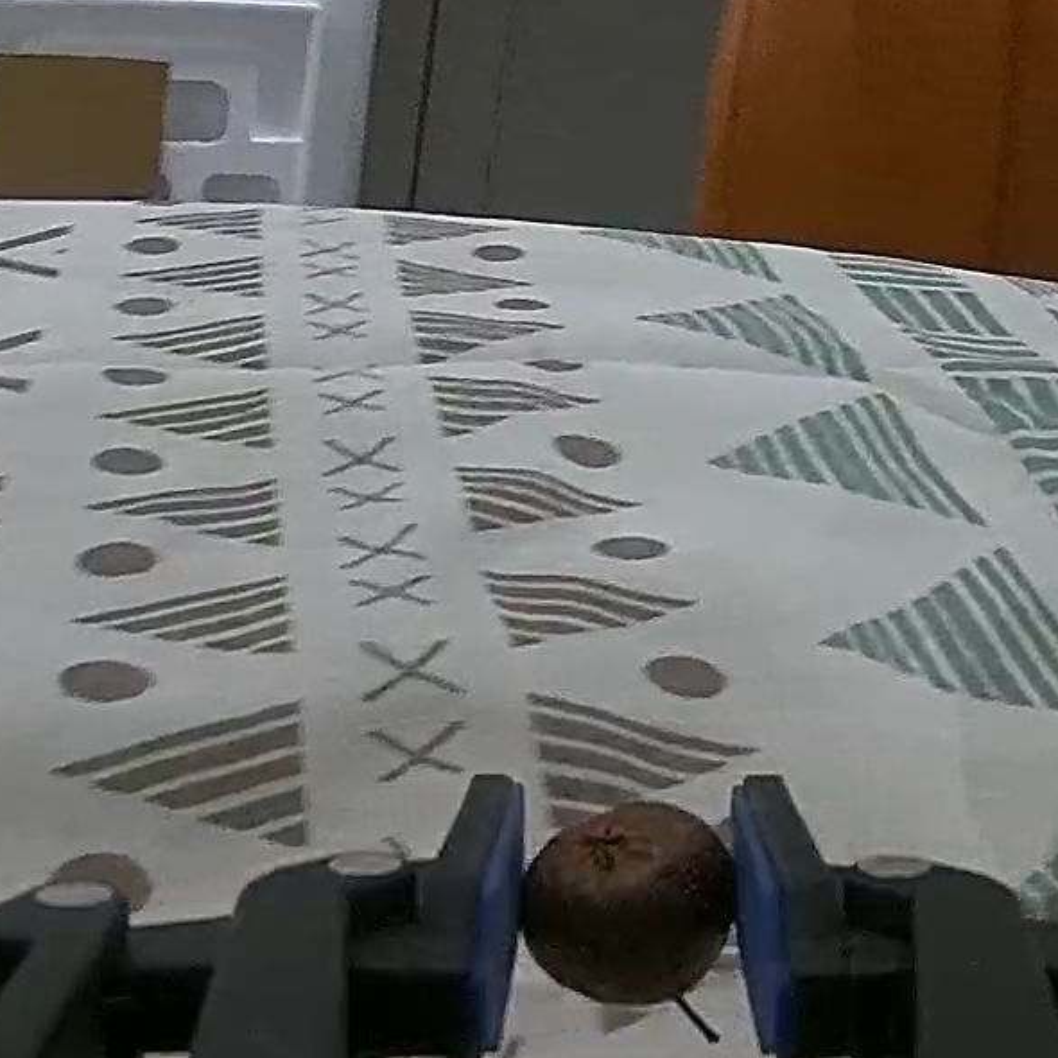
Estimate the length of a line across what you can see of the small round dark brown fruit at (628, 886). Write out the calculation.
Physical span ≈ 2.0 cm
Edges: (628, 804), (628, 1005)
Span in pixels = 1005 - 804 = 201 px
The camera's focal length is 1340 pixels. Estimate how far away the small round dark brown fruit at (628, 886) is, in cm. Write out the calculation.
Depth = focal length * physical span / span in pixels = 1340 * 2.0 / 201 = 13.3 cm
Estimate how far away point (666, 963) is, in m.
0.124
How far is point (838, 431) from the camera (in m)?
0.402
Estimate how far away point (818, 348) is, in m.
0.448
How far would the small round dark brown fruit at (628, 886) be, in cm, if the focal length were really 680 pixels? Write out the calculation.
Depth = focal length * physical span / span in pixels = 680 * 2.0 / 201 = 6.8 cm
